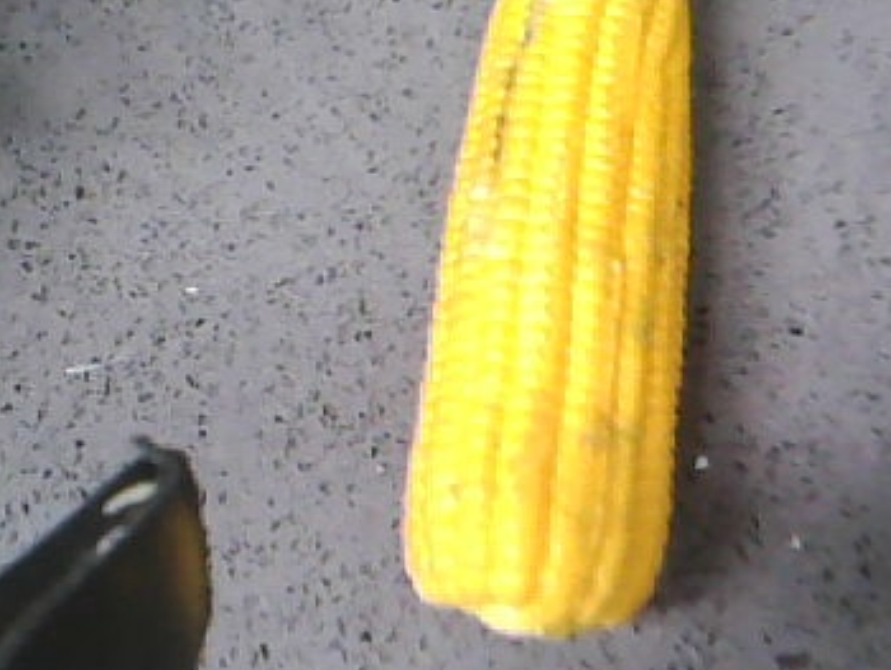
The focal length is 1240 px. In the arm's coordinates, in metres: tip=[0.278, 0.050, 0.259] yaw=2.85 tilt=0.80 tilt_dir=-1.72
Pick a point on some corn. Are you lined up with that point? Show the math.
Corn: pixel (540, 462)
Spot straight below the gripper: (667, 651)
Error right in the picture ≈ -0.017 m
Error up in the picture ≈ 0.027 m
Picture right, in the arm's axes = (cos(yaw), sin(yaw)) = (cos(2.85), sin(2.85)) = (-0.958, 0.287)
Picture up, in the arm's axes = (-sin(yaw), cos(yaw)) = (-0.287, -0.958)
Move = error right · picture right + error up · picture up = -0.017 · (-0.958, 0.287) + 0.027 · (-0.287, -0.958) = (0.009, -0.031) m
New position = tip + move = (0.278, 0.050) + (0.009, -0.031) = (0.287, 0.019) m
Length of the move = √(0.009² + (-0.031)²) = 0.032 m
Lined up (within 0.02 m)? 0.032 ≥ 0.02, so no
